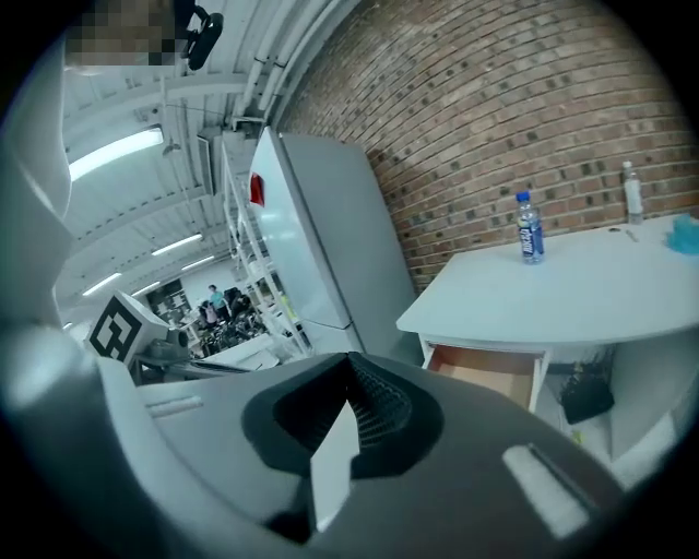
Give the depth of the point at <223, 258> relative to the camera.
3.259 m
Give a pixel on the drawer, and its distance along the optical axis in m.
<485, 371>, 0.364 m
How far is the point at <386, 278> from where the picture was taken?
0.806 m
